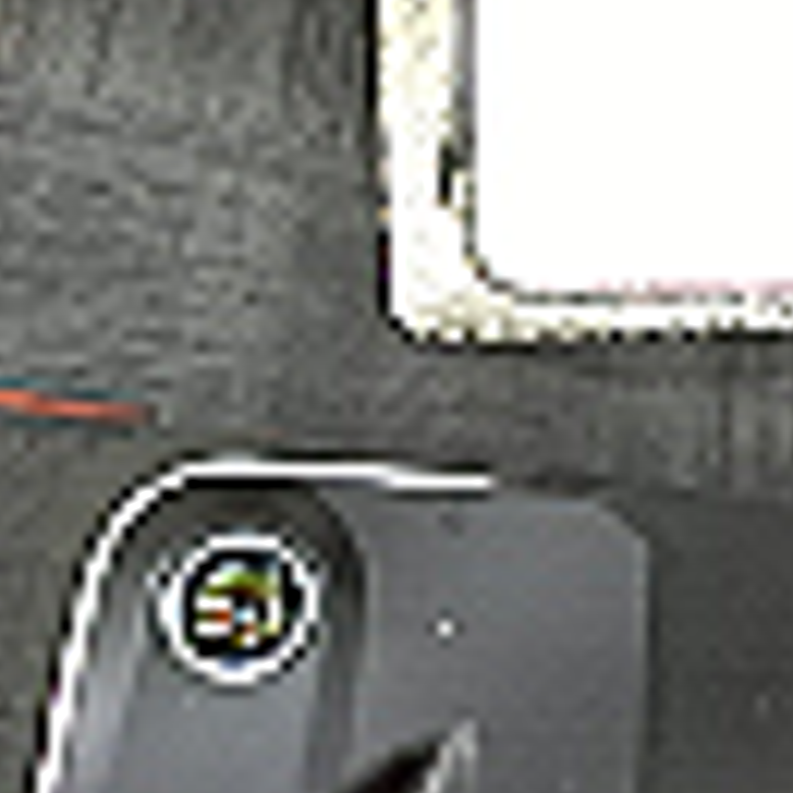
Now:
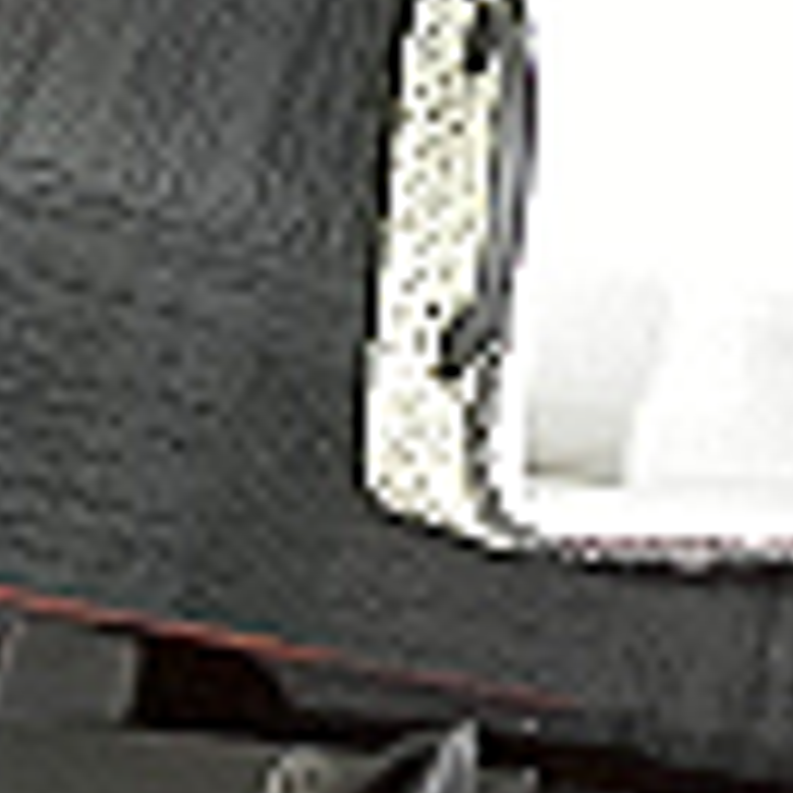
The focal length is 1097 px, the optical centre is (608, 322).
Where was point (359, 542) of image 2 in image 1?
[397, 363]
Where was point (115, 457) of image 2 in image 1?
[205, 311]
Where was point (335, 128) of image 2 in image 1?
[334, 52]
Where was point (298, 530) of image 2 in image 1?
[349, 357]
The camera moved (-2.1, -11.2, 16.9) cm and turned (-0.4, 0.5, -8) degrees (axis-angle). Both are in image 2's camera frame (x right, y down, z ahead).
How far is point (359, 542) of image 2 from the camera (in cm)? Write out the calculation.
Match in image 1: (397, 363)
Lens distortion: small
Corrected for the turn = (397, 363) rotated by (0.4, -0.5, 8) degrees = (384, 325)
Parallax in y = 325 − 542 = -217 px
Pixels from centre = 325 − 322 = 3 px
Depth = (focal length × move down − pixels from centre × move ahead) / parallax = (1097 × (-11.2) − 3 × 16.9) / (-217) = (-12286.4 − 50.7) / (-217) = -12337.1 / (-217) = 56.9 cm
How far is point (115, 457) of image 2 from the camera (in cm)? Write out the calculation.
Match in image 1: (205, 311)
Lens distortion: small
Corrected for the turn = (205, 311) rotated by (0.4, -0.5, 8) degrees = (200, 246)
Parallax in y = 246 − 457 = -211 px
Pixels from centre = 246 − 322 = -76 px
Depth = (focal length × move down − pixels from centre × move ahead) / parallax = (1097 × (-11.2) − (-76) × 16.9) / (-211) = (-12286.4 − (-1284.4)) / (-211) = -11002 / (-211) = 52.1 cm
